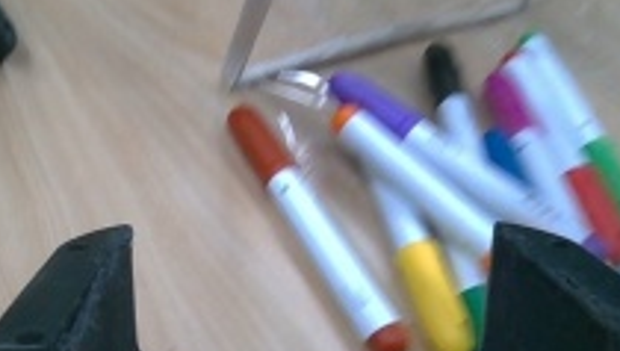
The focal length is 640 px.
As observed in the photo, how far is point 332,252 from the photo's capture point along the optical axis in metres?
0.245

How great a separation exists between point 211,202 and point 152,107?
66 mm

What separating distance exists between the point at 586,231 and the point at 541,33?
0.549ft

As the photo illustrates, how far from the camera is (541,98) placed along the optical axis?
12.90 inches

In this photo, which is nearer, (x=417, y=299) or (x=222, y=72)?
(x=417, y=299)

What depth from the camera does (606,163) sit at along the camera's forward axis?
0.986 feet

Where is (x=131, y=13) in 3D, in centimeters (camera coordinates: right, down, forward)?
(-10.0, -9.1, 36.0)

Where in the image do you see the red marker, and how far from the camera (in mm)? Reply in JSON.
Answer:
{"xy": [314, 231], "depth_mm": 251}

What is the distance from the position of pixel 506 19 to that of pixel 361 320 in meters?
0.246

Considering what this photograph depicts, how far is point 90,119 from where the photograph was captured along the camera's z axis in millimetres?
297

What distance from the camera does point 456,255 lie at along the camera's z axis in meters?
0.253

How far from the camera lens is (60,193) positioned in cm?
26.4

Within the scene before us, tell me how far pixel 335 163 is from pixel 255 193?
0.042 meters

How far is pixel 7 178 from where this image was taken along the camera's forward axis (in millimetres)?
266

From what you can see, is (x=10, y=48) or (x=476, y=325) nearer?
(x=476, y=325)

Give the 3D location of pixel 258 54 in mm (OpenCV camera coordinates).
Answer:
(-28, -64, 347)

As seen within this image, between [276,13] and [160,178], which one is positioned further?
[276,13]

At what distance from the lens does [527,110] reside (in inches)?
12.50
